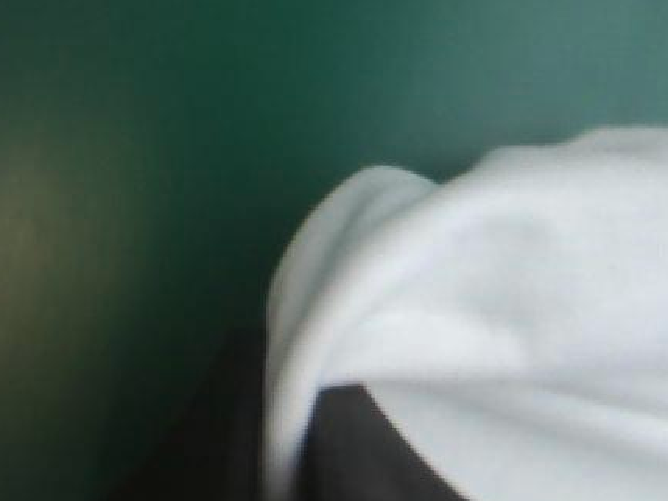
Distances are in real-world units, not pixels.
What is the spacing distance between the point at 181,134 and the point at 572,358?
8.8cm

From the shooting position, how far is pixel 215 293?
16.2cm

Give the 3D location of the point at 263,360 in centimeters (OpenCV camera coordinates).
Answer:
(-1.0, 1.5, 10.5)

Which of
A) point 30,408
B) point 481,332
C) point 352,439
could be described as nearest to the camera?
point 352,439

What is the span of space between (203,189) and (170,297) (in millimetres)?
24

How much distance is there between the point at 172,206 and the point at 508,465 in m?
0.082

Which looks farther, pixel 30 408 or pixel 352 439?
pixel 30 408

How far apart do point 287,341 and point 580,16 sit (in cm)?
10.3

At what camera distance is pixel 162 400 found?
16.2cm

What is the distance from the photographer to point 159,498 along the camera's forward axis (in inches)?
2.92

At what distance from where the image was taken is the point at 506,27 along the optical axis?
0.166 metres

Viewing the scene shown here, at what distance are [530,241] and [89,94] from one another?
0.097 metres

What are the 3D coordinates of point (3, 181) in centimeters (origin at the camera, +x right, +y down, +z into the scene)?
(-7.0, -1.5, 15.9)

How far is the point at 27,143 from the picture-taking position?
0.520 ft

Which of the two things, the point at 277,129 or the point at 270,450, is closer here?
the point at 270,450

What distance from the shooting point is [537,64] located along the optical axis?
0.167m

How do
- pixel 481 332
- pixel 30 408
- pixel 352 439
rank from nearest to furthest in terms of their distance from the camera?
pixel 352 439
pixel 481 332
pixel 30 408

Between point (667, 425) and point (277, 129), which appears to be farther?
point (277, 129)

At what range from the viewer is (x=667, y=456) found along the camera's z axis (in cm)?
12.7

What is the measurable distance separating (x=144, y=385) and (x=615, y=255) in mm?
95

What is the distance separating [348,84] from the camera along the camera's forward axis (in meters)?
0.164

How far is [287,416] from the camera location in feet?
0.328

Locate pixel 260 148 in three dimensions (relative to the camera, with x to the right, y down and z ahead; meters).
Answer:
(-0.016, -0.022, 0.162)
